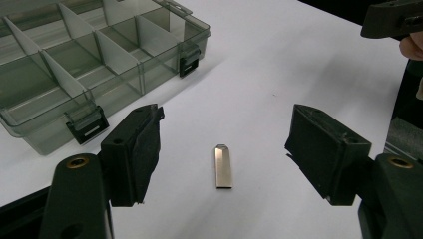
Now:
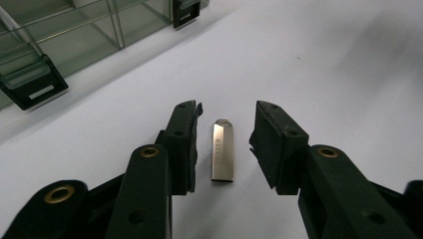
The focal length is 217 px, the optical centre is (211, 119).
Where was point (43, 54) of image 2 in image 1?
[97, 105]
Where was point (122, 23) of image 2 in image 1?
[145, 78]
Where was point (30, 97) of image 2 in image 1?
[85, 135]
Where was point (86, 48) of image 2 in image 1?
[121, 97]
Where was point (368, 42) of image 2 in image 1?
[326, 79]
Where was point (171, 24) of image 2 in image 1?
[177, 74]
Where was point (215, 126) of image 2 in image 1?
[216, 150]
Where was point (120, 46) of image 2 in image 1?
[142, 93]
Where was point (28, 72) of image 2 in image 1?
[88, 118]
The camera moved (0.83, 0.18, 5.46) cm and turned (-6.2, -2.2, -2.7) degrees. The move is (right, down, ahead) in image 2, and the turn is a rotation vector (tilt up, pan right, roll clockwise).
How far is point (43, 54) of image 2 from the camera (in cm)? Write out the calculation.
Same point in image 1: (97, 105)
Lens distortion: small
Corrected for the turn = (97, 105) rotated by (6.2, 2.2, 2.7) degrees = (107, 76)
Disparity in x = 107 - 43 = 64 px
Pixels from centre = 107 - 211 = -104 px
Depth = (focal length * move right - pixels from centre * move ahead) / disparity = (217 * 0.83 - (-104) * 5.46) / 64 = (180.11 - (-567.84)) / 64 = 747.95 / 64 = 11.7 cm
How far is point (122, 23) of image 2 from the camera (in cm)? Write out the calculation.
Same point in image 1: (145, 78)
Lens distortion: small
Corrected for the turn = (145, 78) rotated by (6.2, 2.2, 2.7) degrees = (155, 51)
Disparity in x = 155 - 122 = 33 px
Pixels from centre = 155 - 211 = -56 px
Depth = (focal length * move right - pixels from centre * move ahead) / disparity = (217 * 0.83 - (-56) * 5.46) / 33 = (180.11 - (-305.76)) / 33 = 485.87 / 33 = 14.7 cm
